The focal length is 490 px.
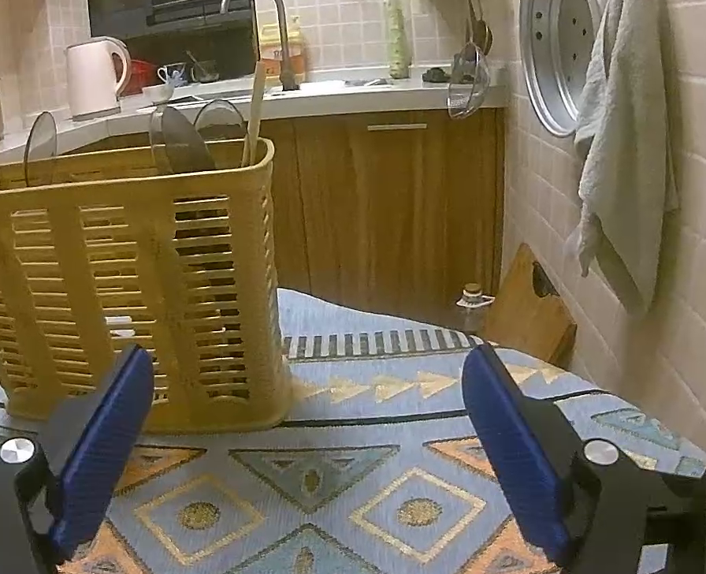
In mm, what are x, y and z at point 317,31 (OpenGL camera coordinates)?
(-113, 897, -1537)

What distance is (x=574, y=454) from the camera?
7.9 cm

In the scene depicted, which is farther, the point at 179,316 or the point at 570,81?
the point at 570,81

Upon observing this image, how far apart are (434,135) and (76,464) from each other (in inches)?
45.72

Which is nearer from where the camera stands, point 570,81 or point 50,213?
point 50,213

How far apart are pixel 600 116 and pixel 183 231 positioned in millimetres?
443

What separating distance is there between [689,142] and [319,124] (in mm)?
893

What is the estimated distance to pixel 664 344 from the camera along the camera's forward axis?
0.475 metres

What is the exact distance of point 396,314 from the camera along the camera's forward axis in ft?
4.476

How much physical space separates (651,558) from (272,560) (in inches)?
6.77

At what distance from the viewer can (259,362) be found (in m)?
0.247

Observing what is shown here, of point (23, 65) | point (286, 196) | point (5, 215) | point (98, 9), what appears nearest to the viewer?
point (5, 215)

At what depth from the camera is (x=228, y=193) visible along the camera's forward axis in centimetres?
19.9

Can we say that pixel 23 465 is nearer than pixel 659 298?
Yes

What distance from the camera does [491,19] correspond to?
957 mm

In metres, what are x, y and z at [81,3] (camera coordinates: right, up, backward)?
(-1.055, 1.090, -1.436)

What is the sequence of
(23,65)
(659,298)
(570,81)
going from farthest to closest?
(23,65) > (570,81) > (659,298)

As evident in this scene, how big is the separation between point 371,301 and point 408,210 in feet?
0.917

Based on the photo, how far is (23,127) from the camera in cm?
143.5

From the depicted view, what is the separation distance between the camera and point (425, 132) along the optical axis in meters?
1.131

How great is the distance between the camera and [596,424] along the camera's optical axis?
0.826ft

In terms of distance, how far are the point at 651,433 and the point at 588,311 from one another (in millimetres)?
509

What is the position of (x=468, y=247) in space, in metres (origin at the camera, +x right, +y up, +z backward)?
(0.309, 0.100, -1.271)
